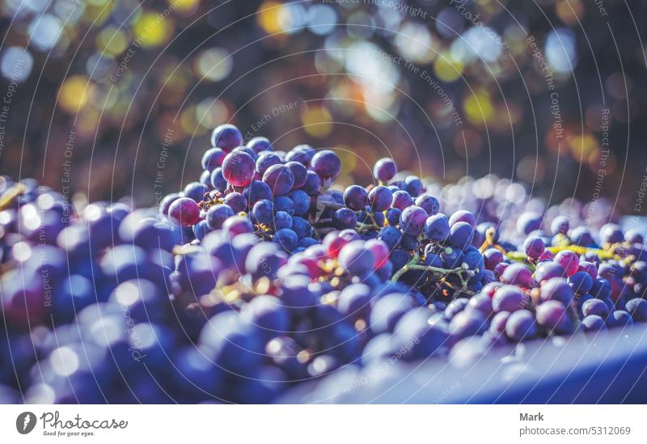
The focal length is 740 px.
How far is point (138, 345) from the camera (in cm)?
26.4
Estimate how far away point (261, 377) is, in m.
0.267
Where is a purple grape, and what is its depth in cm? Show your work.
Position in the image: (357, 258)
Opposite edges: (344, 246), (370, 271)
Apparent size = √((370 − 344)² + (271 − 246)²) = 36 px
True size ≈ 1.4 cm
Depth = focal length × true size / apparent size = 740 × 1.4 / 36 = 28.8 cm
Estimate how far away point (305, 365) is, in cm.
27.5
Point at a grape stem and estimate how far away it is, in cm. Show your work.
Position in the image: (433, 270)
Opposite edges: (395, 272), (473, 274)
Apparent size = √((473 − 395)² + (274 − 272)²) = 78 px
True size ≈ 3.2 cm
Depth = focal length × true size / apparent size = 740 × 3.2 / 78 = 30.4 cm
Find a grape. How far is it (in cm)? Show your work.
Position in the image: (467, 324)
Opposite edges: (448, 330), (485, 319)
Apparent size = √((485 − 448)² + (330 − 319)²) = 39 px
True size ≈ 1.5 cm
Depth = focal length × true size / apparent size = 740 × 1.5 / 39 = 28.5 cm
